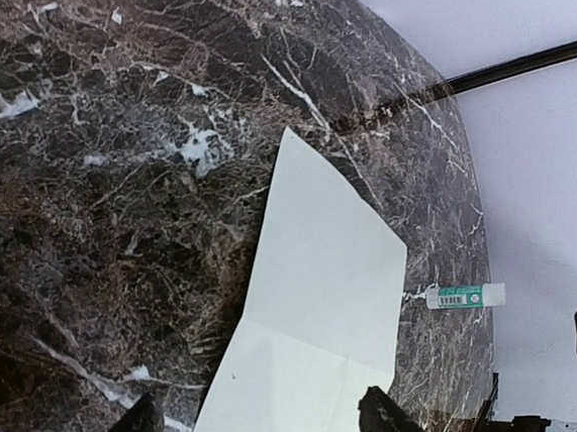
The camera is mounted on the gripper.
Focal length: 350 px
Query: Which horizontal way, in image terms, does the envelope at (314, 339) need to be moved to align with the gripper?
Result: left
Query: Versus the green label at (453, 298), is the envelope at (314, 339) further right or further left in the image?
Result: left
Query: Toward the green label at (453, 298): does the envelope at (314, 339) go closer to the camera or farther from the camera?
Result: farther
